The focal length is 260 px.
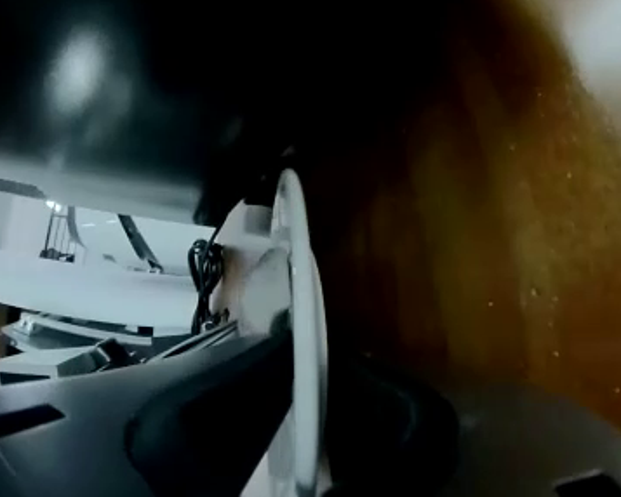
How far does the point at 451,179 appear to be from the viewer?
0.382ft

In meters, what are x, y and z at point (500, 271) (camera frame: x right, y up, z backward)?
(0.079, -0.012, -0.099)

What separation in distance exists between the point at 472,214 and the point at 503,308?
4.2 cm

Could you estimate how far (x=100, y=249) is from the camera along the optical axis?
1.173 metres

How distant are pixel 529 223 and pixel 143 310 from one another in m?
1.191

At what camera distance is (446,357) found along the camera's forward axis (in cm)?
12.0

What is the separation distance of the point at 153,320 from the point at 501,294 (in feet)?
3.828

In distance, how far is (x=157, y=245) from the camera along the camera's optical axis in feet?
4.082

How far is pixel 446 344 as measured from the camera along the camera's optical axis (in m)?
0.120

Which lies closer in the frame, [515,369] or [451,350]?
[515,369]

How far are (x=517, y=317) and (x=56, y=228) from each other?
832.0cm

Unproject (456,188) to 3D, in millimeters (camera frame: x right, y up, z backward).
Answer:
(69, 26, -114)

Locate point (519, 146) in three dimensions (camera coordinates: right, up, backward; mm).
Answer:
(87, 38, -87)

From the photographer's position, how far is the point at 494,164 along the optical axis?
0.097 m

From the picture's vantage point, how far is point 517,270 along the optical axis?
0.093 m

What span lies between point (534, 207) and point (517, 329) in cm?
4.8

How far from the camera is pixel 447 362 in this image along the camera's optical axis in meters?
0.119

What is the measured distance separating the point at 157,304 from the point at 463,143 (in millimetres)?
1173

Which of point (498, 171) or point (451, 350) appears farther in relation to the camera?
point (451, 350)

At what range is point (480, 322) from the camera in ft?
0.348
